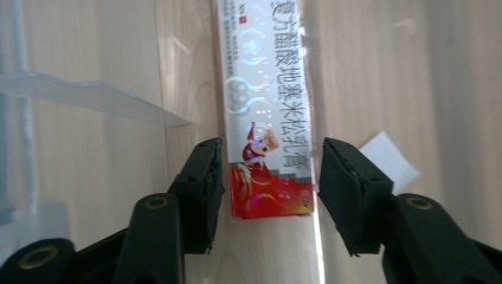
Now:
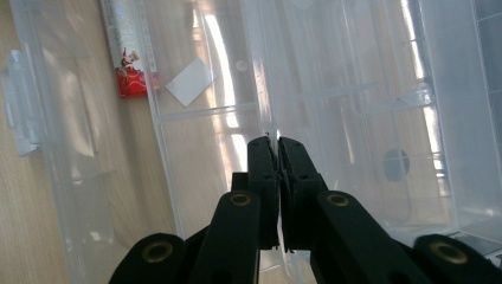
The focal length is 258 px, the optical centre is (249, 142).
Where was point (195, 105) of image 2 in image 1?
hidden
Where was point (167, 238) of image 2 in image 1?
on the gripper
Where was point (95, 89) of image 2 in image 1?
hidden
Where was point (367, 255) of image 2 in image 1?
on the gripper
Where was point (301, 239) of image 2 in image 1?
on the gripper
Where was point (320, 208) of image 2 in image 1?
on the gripper
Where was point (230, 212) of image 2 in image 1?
on the gripper
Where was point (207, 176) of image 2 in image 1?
out of view
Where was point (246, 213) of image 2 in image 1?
on the gripper
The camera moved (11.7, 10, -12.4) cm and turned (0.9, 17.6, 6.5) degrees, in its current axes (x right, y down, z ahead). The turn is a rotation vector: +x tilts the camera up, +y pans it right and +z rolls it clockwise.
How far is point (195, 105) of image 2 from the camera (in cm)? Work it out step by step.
Match in image 1: hidden, so can't triangulate
Estimated depth ~ 28.2 cm
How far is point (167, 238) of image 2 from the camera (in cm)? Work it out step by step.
Match in image 1: it moves with the camera, so can't triangulate
Estimated depth ~ 5.9 cm
